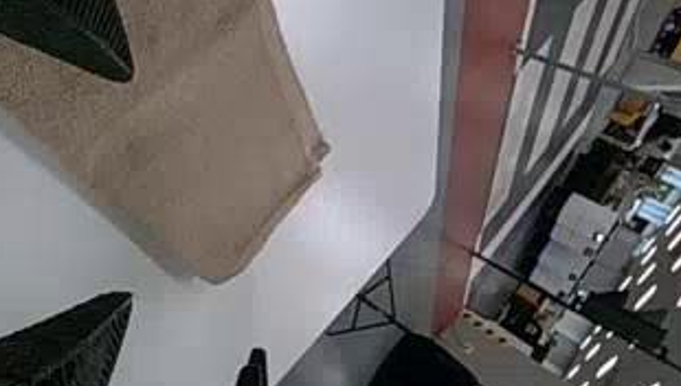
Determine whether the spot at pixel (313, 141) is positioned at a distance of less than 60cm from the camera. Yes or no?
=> Yes
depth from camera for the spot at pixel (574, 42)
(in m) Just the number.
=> 4.168
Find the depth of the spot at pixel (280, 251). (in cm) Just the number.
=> 50.1
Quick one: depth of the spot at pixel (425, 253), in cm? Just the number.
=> 389.2
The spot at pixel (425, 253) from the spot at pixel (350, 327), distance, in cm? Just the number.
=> 100.4
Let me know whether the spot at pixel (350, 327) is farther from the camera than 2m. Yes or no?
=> Yes
